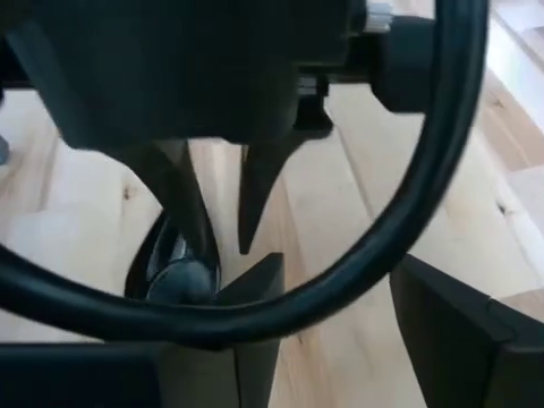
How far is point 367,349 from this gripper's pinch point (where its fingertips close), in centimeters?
8.6

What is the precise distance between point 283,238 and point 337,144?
0.079 metres

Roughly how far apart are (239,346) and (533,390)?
4.4 centimetres

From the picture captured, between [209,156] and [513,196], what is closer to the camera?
[513,196]

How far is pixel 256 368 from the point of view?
0.073 metres

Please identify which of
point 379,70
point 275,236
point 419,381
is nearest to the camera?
point 419,381

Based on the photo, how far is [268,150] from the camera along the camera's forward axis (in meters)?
0.137

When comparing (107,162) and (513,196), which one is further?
(107,162)

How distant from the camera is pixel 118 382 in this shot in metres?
0.037

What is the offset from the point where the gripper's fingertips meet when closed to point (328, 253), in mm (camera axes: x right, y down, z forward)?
(11, 8, 96)

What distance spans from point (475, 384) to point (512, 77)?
0.283 m

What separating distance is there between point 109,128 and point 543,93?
0.979 ft

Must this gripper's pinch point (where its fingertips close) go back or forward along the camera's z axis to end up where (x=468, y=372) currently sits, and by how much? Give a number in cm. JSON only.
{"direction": "back", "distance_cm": 4.6}

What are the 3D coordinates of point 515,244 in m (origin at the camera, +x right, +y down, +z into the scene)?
(0.135, 0.022, 0.190)

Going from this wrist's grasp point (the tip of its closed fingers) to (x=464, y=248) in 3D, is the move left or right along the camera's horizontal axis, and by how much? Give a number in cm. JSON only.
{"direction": "right", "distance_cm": 8.6}

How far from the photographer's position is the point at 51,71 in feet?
0.217

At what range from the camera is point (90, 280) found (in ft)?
0.706

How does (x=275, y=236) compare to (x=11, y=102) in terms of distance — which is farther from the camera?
(x=11, y=102)

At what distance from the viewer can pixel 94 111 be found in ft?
0.234

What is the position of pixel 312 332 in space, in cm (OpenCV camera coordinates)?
(2.0, 6.4, 18.1)

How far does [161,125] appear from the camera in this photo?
74mm

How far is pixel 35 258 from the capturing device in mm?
228

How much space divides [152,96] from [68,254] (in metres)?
0.191

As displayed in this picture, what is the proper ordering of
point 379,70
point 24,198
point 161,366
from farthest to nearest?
point 24,198, point 379,70, point 161,366

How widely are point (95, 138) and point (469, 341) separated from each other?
80 millimetres

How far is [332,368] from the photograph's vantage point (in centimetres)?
17.0

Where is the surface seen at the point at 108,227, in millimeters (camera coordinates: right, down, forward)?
(-100, 14, 234)
